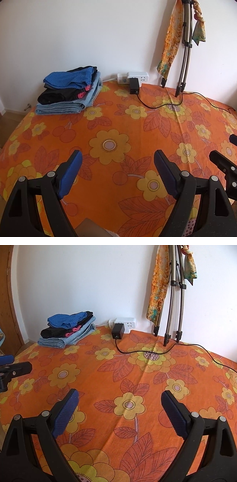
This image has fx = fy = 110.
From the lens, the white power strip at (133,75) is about four hundred forty-six millimetres away.
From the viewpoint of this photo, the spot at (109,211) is one hundred fifty-four millimetres away.
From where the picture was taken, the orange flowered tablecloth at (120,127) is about three hundred seventeen millimetres away.
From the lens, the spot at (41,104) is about three hundred sixty-three millimetres away.
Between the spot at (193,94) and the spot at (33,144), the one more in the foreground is the spot at (33,144).
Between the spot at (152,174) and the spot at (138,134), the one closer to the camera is the spot at (152,174).
